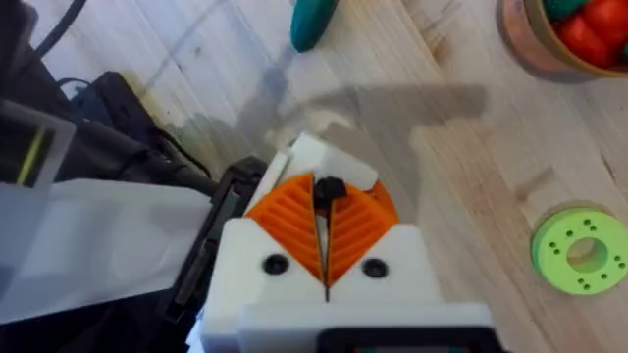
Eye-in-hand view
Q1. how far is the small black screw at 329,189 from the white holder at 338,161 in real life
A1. 4.6 centimetres

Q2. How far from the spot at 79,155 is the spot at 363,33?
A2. 27.0 centimetres

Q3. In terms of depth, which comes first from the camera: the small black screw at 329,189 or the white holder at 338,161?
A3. the small black screw

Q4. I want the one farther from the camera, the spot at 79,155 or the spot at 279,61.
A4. the spot at 279,61

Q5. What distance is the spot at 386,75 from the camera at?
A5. 36.2 centimetres

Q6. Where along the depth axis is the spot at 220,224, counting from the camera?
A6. 20.2 centimetres

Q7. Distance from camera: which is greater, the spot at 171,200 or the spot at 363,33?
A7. the spot at 363,33

